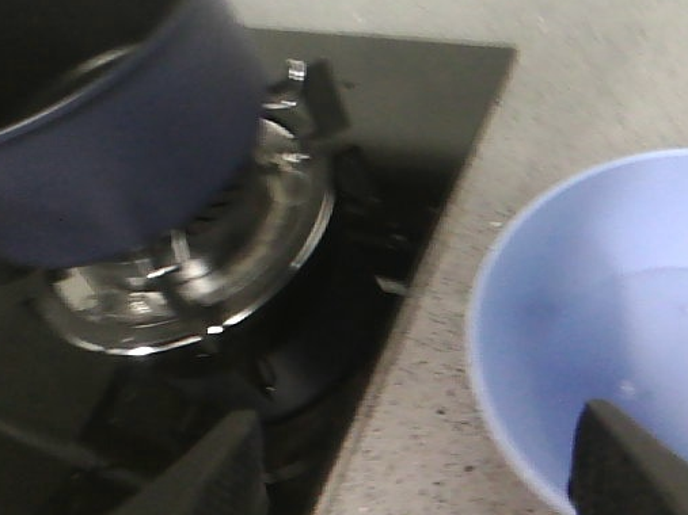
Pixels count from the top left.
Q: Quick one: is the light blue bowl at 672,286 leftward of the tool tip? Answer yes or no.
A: no
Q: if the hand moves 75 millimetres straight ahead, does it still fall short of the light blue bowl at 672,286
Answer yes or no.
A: yes
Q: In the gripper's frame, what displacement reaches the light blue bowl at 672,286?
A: 109 millimetres right, 35 millimetres down and 166 millimetres forward
